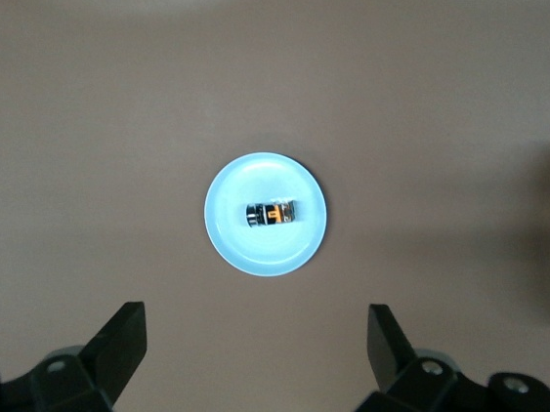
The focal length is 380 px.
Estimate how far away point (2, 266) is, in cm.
67.6
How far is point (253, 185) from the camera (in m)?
0.58
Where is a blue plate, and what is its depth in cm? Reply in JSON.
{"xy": [259, 178], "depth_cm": 57.4}
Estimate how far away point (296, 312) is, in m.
0.58
